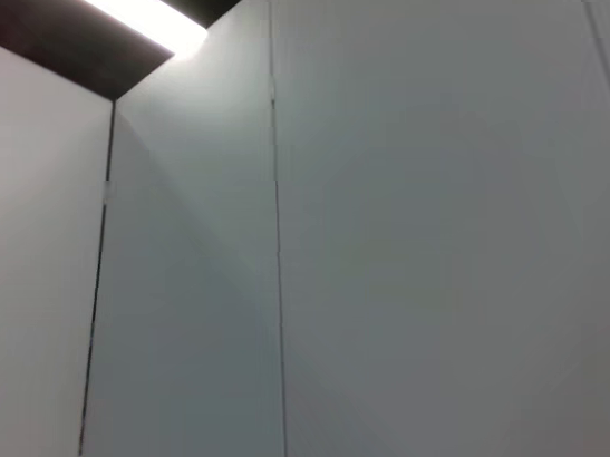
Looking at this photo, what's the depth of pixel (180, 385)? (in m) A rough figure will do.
Close to 0.85 m.
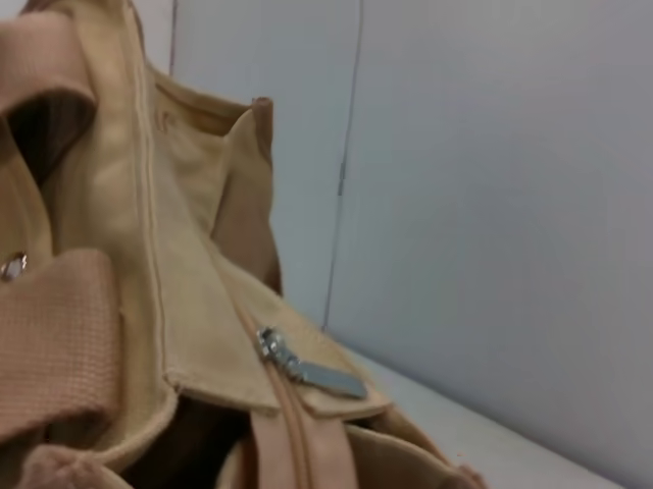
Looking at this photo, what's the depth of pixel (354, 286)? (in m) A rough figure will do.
Close to 0.69 m.
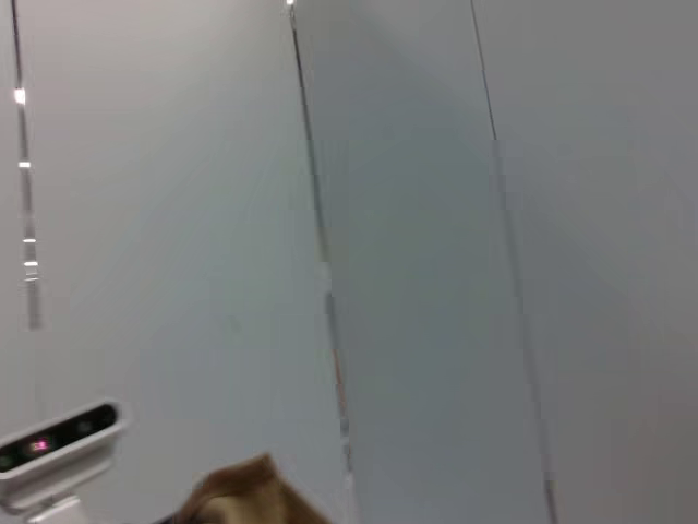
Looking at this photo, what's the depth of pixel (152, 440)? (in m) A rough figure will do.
Close to 0.85 m.
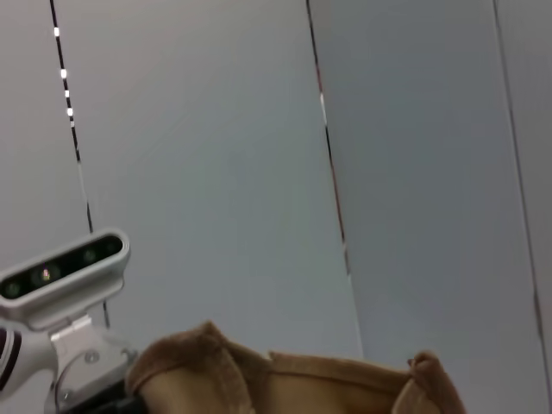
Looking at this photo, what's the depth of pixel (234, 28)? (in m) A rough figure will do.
Close to 0.83 m.
